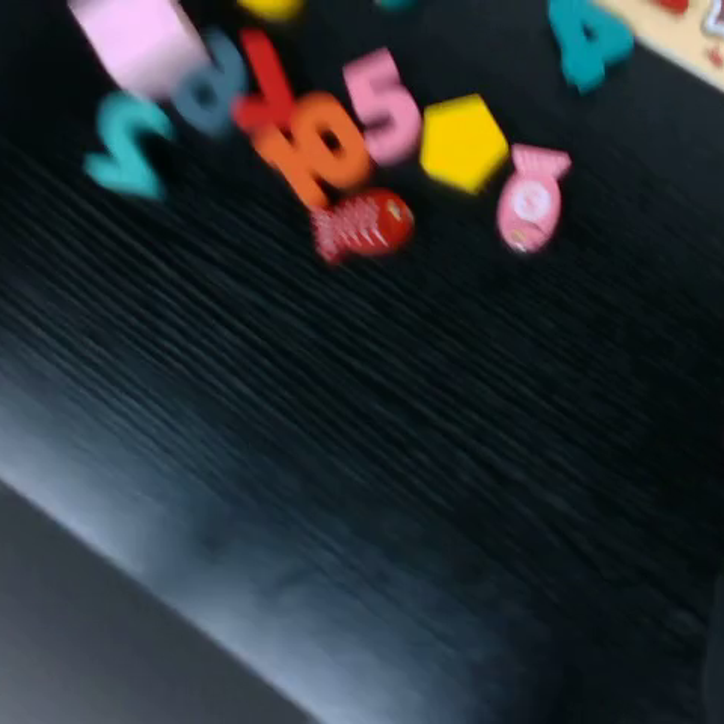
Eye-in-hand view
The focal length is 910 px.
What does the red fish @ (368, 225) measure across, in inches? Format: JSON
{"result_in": 1.0}
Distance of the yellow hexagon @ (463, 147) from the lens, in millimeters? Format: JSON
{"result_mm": 370}
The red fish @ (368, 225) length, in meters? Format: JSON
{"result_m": 0.042}
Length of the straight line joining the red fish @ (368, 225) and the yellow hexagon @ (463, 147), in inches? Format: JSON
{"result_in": 2.0}
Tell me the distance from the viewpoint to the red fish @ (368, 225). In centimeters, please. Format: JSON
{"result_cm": 37.2}
